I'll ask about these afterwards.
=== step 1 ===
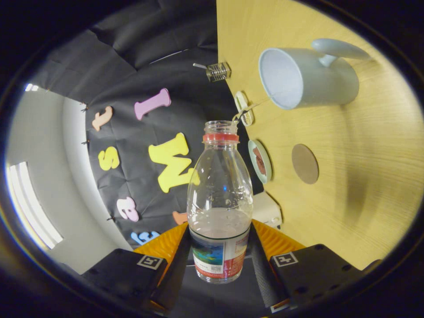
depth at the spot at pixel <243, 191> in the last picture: 0.107 m.
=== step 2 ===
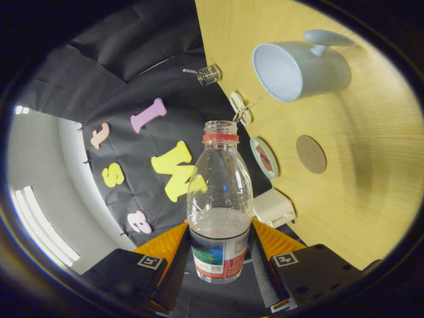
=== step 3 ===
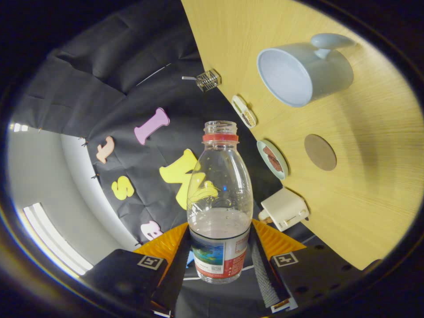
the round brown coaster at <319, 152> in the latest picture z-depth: 0.271 m.
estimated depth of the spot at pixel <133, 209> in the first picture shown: 0.991 m.
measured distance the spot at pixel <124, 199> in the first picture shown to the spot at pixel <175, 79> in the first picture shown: 1.124 m.
